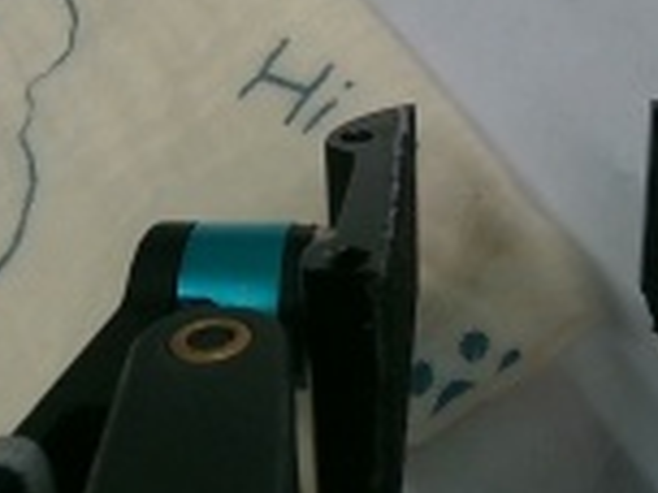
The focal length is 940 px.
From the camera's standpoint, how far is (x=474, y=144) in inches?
4.76

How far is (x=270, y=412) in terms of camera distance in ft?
0.205

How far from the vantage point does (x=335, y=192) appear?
9.1 centimetres

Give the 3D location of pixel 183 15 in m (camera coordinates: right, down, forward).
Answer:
(-0.022, -0.036, 0.144)

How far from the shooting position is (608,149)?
11.5cm

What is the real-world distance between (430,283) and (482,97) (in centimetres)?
2.7

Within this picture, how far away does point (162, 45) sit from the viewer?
143 mm

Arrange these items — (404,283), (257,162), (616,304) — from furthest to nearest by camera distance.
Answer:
(257,162)
(616,304)
(404,283)

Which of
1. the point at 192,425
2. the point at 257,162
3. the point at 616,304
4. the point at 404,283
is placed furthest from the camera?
the point at 257,162

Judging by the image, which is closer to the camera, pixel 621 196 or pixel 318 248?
pixel 318 248

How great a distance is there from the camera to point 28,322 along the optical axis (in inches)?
5.21

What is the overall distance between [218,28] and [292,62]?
15mm

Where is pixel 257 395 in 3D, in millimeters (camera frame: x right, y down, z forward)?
(-4, 10, 64)

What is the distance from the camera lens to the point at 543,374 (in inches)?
4.24

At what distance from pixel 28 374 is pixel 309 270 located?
0.228 feet

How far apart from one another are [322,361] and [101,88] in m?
0.084

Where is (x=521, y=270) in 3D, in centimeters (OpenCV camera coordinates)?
(2.3, 0.3, 11.3)

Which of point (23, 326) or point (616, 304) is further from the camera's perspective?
point (23, 326)

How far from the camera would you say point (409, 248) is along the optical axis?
87mm

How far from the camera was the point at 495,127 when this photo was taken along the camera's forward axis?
121mm

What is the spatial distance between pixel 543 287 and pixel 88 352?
5.6 cm

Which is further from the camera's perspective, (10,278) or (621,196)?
(10,278)

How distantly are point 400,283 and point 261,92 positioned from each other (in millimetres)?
61
